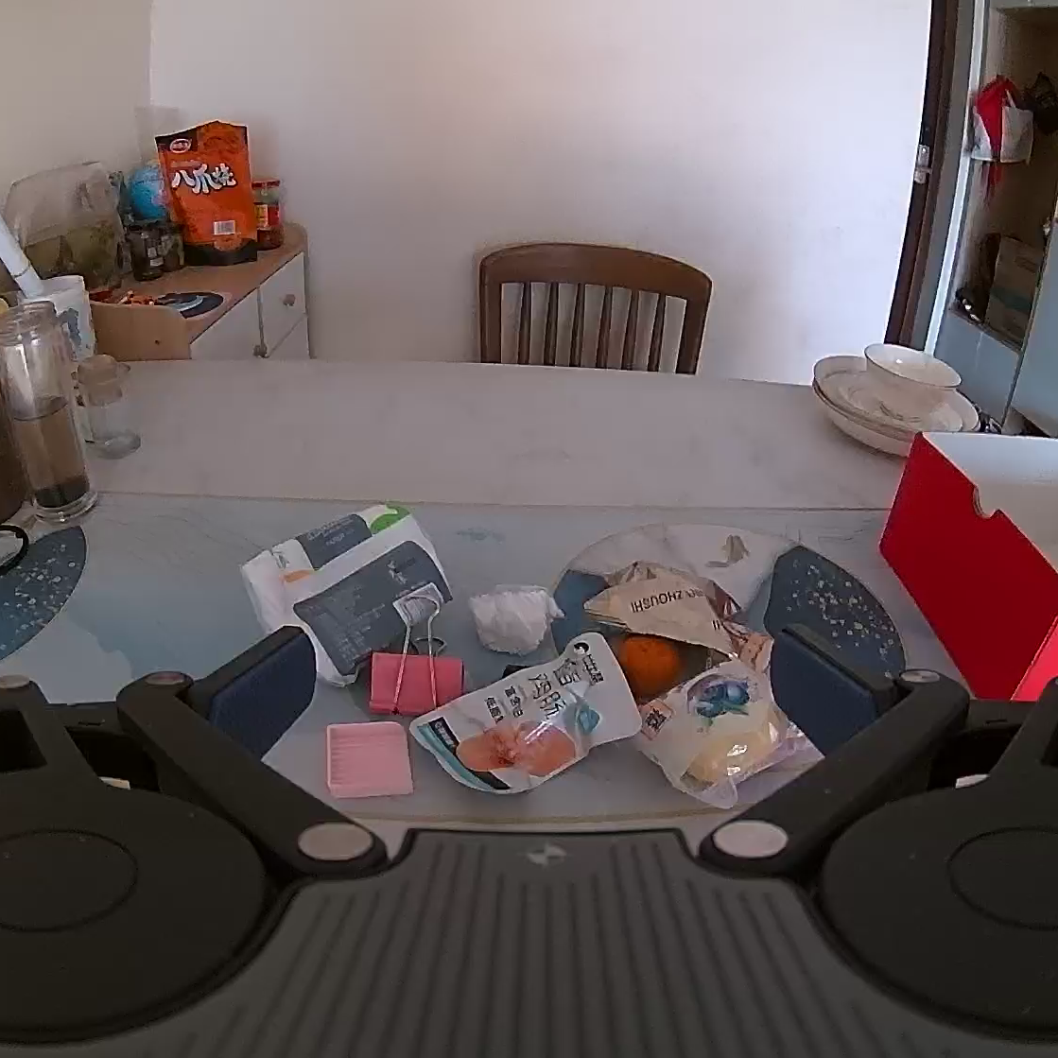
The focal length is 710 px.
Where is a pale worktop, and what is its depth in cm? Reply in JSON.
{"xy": [551, 421], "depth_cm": 71.2}
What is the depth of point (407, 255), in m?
1.375
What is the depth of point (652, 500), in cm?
58.9
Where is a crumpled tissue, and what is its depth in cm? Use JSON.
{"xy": [512, 615], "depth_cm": 41.0}
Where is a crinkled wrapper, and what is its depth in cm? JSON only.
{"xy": [666, 605], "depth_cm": 40.4}
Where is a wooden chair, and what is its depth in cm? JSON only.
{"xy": [595, 305], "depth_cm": 141.3}
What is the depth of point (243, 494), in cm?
55.8
